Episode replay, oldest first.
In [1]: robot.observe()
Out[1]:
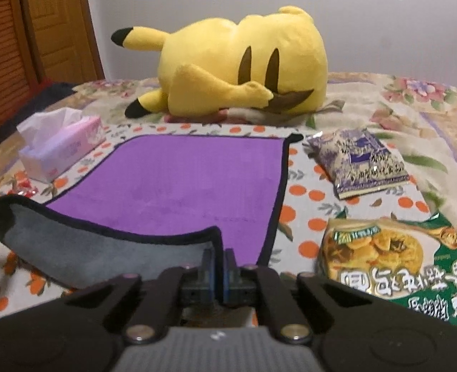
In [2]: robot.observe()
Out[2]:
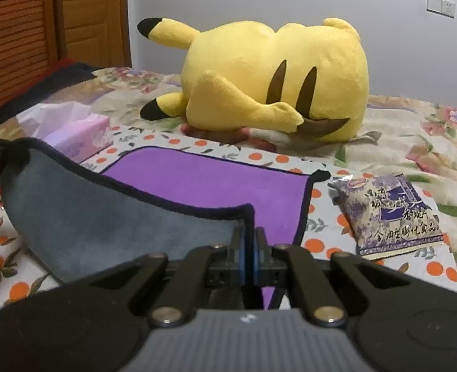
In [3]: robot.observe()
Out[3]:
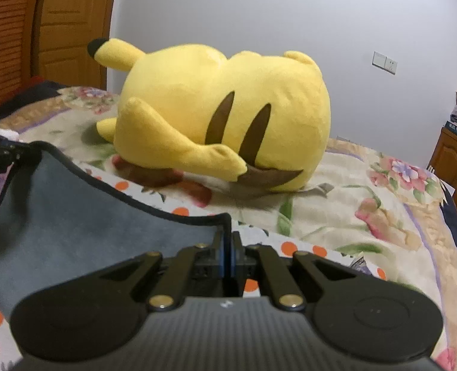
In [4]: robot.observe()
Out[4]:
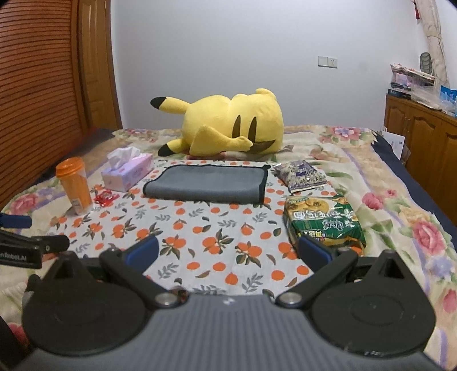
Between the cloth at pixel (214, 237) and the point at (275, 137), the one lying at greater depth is the point at (275, 137).
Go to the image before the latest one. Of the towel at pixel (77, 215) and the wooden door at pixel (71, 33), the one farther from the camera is the wooden door.
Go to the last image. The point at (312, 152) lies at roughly 78.8 cm from the camera.
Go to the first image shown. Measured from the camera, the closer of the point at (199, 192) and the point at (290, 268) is the point at (290, 268).
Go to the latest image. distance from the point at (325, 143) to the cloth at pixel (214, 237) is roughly 72.9 cm
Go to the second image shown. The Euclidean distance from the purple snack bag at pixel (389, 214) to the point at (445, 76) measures 143.0 cm.
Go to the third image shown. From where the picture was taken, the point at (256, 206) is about 35.3 cm away.
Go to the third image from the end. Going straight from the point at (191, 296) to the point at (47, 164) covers 21.1 cm.
